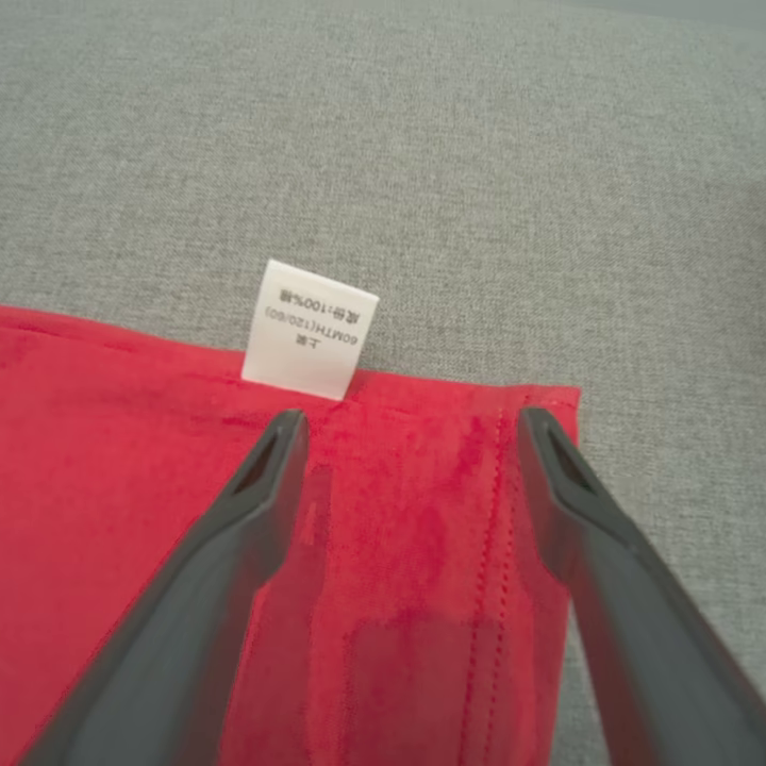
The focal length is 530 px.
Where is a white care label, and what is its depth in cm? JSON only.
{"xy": [314, 312], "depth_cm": 11.9}
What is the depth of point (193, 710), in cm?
5.9
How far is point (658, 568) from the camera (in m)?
0.071
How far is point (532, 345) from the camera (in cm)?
15.3
